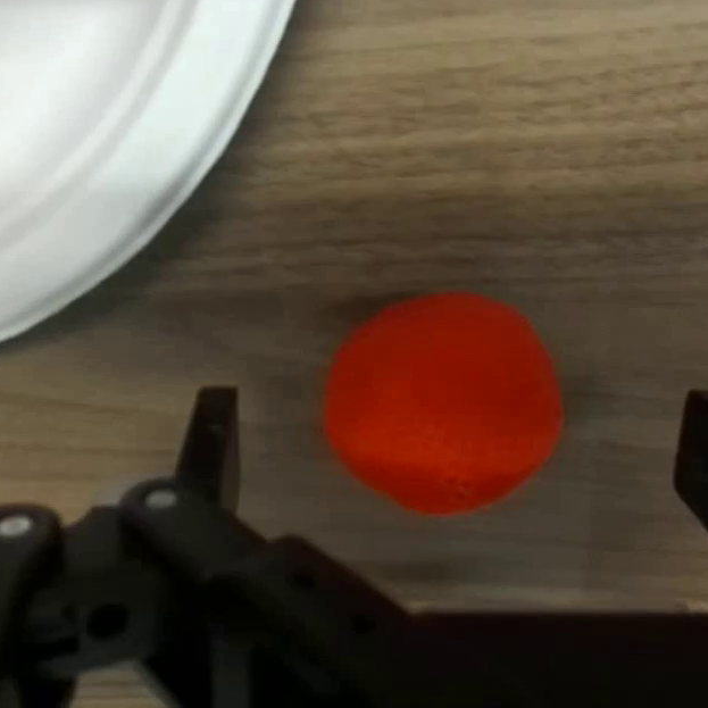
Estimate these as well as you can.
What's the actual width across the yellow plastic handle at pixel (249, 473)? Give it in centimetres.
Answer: Not in view.
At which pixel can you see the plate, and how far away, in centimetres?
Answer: (28, 106), 16.6 cm
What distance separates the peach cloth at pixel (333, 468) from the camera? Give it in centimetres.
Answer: Not in frame.
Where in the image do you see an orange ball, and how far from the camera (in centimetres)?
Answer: (444, 400), 14.3 cm
